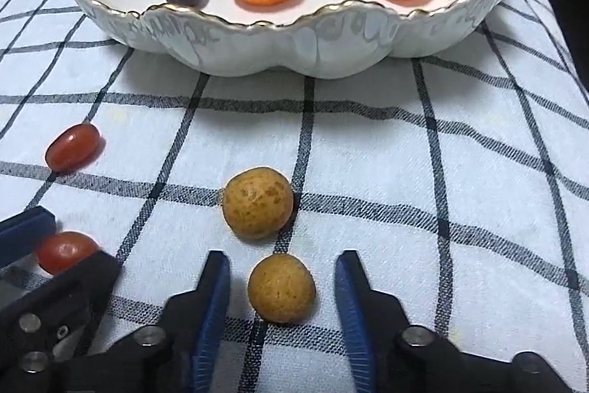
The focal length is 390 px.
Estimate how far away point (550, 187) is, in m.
0.15
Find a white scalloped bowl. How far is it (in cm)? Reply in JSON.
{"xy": [338, 26], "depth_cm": 13.0}
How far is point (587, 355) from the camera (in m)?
0.10
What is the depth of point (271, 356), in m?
0.12
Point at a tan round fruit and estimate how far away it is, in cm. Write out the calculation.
Pixel: (281, 285)
Edges: (247, 289), (315, 289)
Apparent size = 315 - 247 = 68 px
True size ≈ 2.2 cm
Depth = focal length × true size / apparent size = 390 × 2.2 / 68 = 12.6 cm
